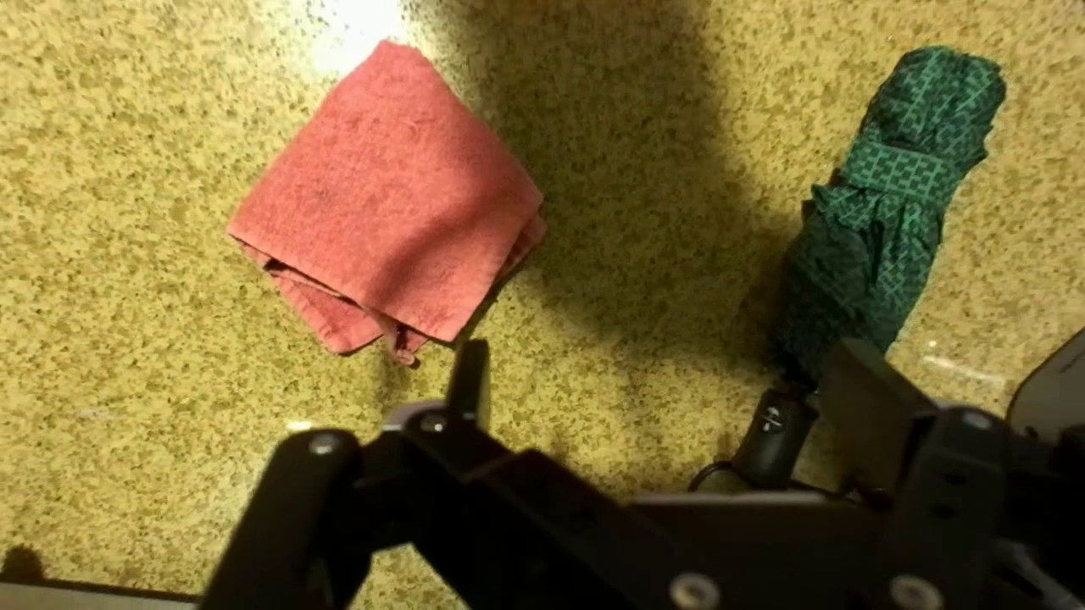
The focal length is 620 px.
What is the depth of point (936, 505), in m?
0.09
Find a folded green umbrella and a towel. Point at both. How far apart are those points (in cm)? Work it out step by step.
Folded green umbrella: pixel (898, 195), depth ≈ 35.1 cm
Towel: pixel (390, 198), depth ≈ 34.5 cm
Difference in the image plane ≈ 28.5 cm
Depth difference = 35.1 - 34.5 = 0.6 cm
Straight-line distance = sqrt(difference in the image plane^2 + depth difference^2) = sqrt(28.5^2 + 0.6^2) = 28.5 cm
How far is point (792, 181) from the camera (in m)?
0.40
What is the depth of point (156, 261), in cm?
36.1
